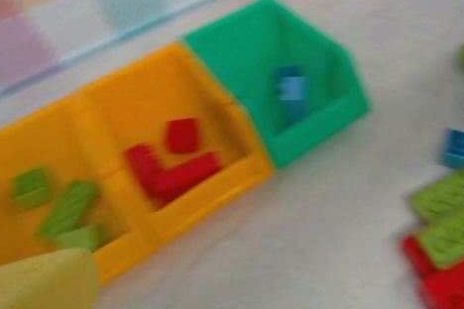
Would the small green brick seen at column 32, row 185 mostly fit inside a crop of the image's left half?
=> yes
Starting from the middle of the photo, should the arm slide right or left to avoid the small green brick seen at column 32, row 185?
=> right
